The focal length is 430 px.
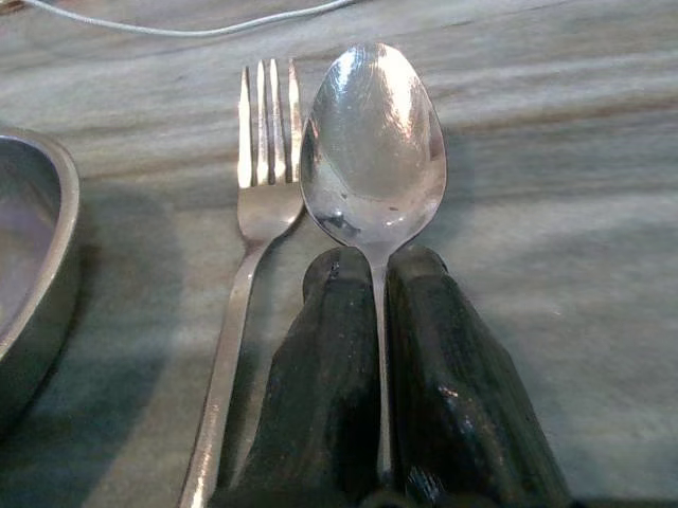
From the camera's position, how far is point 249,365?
0.099 meters

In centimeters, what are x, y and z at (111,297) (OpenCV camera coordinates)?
(-6.6, 1.4, 12.3)

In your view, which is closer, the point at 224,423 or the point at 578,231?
the point at 224,423

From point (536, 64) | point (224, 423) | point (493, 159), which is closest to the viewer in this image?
point (224, 423)

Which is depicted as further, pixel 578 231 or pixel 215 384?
pixel 578 231

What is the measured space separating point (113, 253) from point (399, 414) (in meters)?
0.108

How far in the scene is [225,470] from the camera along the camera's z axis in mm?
85

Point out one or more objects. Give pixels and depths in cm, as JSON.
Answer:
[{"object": "spoon", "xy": [373, 148], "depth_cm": 11.8}]

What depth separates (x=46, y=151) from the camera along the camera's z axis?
126mm

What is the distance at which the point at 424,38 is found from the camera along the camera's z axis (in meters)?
0.207

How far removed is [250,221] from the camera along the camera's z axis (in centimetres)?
13.0

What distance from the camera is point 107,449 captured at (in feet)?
0.306

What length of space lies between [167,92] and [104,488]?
0.598ft

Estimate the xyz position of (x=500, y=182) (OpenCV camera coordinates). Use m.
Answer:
(0.049, -0.020, 0.130)

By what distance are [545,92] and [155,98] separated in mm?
175

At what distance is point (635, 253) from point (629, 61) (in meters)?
0.096

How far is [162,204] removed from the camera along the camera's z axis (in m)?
0.149

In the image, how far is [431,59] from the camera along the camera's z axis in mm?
193
